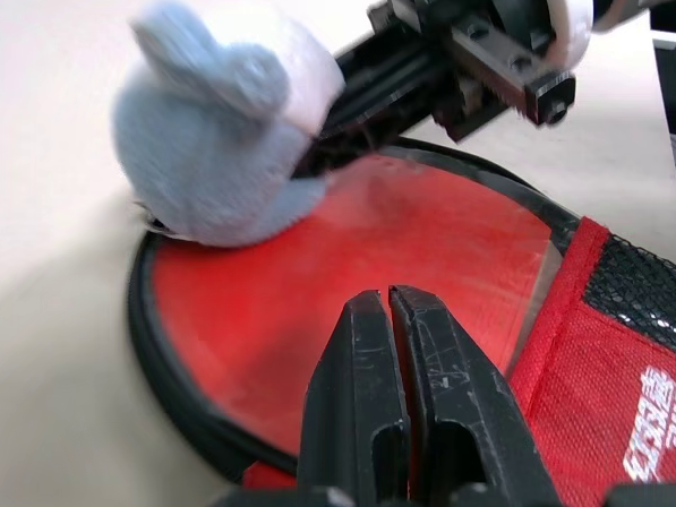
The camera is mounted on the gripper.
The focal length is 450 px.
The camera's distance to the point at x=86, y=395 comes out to 14.5 centimetres.
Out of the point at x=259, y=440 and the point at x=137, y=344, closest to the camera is the point at x=259, y=440.
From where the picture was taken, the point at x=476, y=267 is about 16.9 centimetres away.
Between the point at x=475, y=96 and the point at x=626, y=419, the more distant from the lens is the point at x=475, y=96.
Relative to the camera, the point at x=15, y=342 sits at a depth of 15.5 centimetres.
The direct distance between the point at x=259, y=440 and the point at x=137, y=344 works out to 5.7 centimetres.
